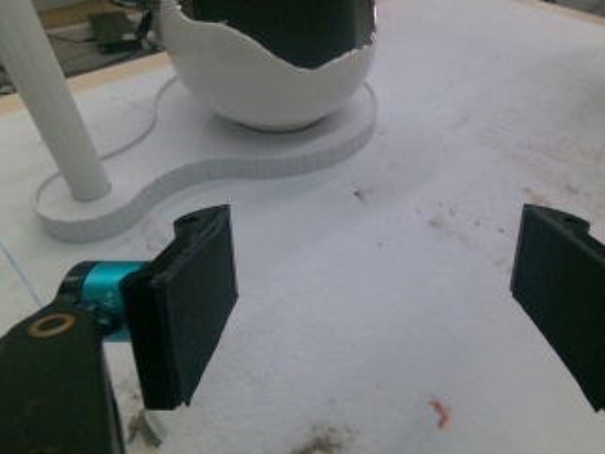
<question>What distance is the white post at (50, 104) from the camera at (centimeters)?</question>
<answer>20.4cm</answer>
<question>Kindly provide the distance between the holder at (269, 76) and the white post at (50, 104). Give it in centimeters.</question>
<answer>10.8cm</answer>
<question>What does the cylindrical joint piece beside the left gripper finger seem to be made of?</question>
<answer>Metal</answer>
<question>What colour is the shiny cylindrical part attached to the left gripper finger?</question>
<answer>Teal blue</answer>
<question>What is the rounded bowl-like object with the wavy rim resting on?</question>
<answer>It is resting on a flat, curvy-edged base.</answer>
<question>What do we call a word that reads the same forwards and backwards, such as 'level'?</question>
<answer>A word that reads the same in both directions is called a palindrome.</answer>
